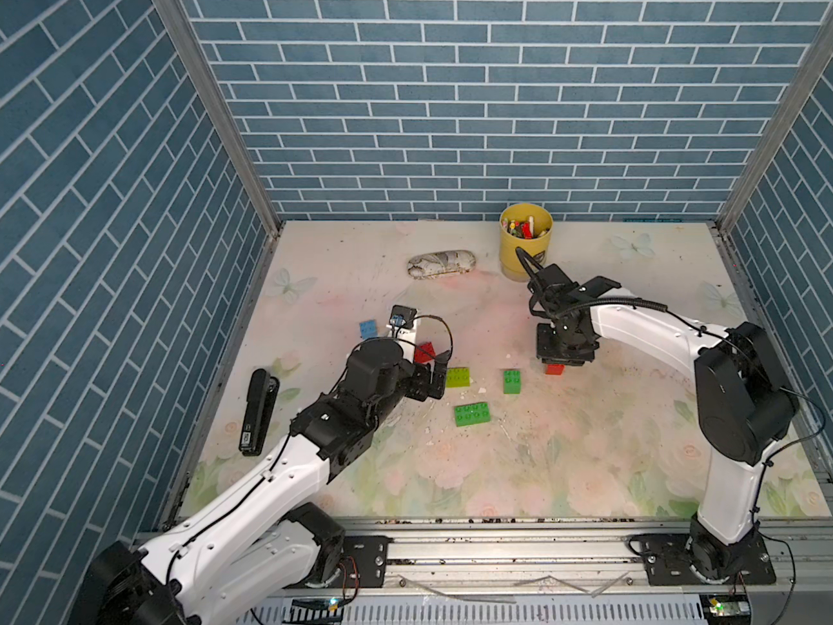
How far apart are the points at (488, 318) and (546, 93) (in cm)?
49.6
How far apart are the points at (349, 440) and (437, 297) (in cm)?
55.0
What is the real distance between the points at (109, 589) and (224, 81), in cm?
88.8
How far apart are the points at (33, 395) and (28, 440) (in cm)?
5.6
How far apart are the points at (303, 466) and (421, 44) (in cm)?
75.7
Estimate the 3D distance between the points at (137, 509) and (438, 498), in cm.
49.0
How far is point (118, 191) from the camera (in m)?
0.736
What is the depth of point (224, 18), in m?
0.874
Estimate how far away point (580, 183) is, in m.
1.177
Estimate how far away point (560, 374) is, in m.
0.949
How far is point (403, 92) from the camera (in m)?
0.990
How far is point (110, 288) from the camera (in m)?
0.717
